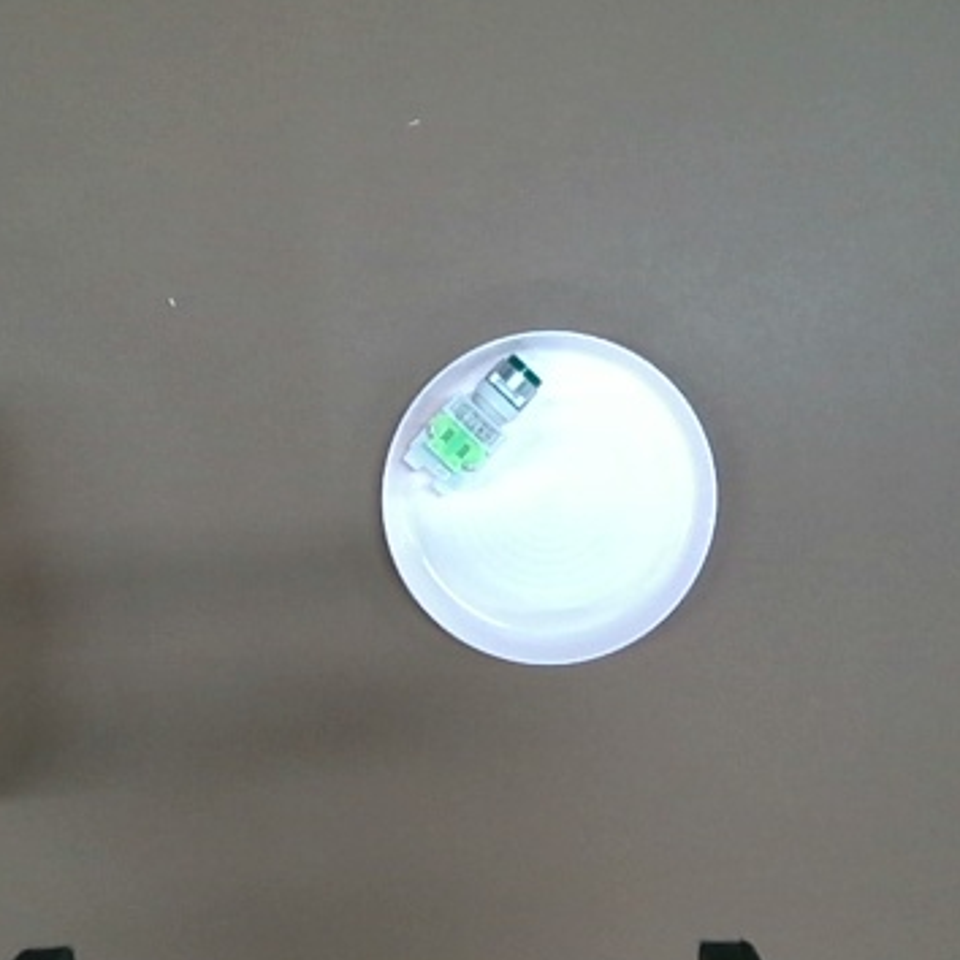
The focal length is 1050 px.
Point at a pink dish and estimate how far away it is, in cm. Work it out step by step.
Position in the image: (592, 535)
Edge pixels: (381, 498), (717, 498)
Size in the image = 717 − 381 = 336 px
Actual size ≈ 18.8 cm
Distance = focal length × actual size ÷ size in the image = 1050 × 18.8 ÷ 336 = 58.8 cm
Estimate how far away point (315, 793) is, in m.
0.64
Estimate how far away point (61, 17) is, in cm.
57.8
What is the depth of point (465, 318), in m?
0.59
